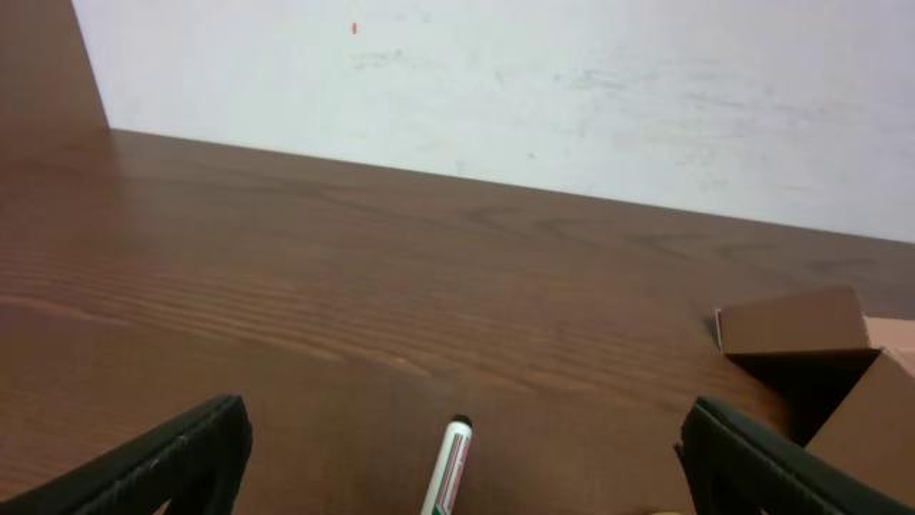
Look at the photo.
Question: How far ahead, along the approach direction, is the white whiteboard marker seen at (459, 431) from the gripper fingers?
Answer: About 5.0 inches.

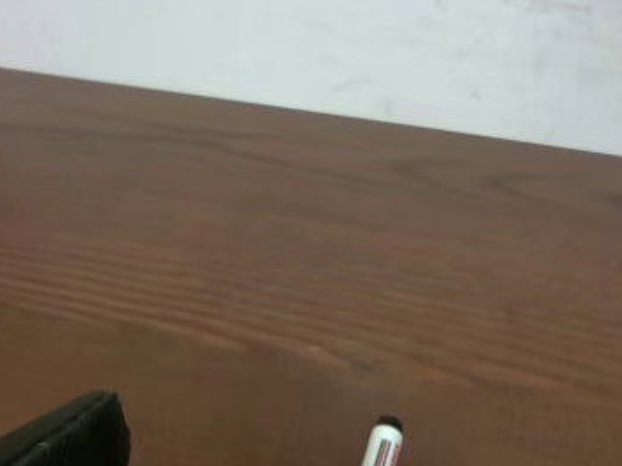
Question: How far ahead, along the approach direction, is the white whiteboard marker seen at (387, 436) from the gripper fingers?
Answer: About 5.0 inches.

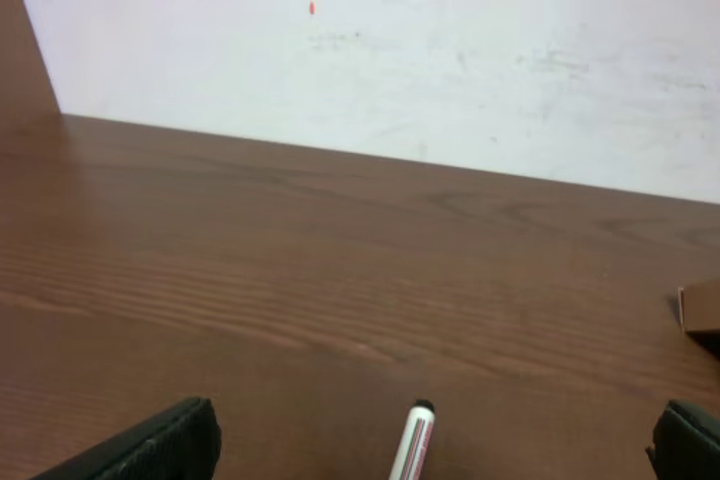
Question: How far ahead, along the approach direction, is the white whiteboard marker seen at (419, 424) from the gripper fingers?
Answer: About 5.1 inches.

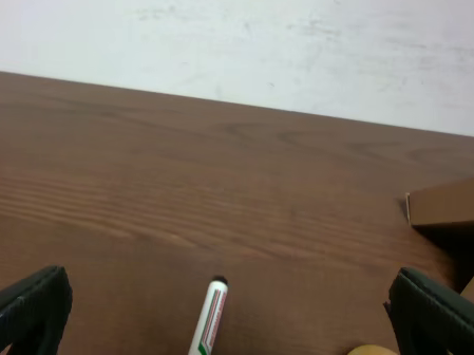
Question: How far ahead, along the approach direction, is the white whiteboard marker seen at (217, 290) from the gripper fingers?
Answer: About 5.0 inches.

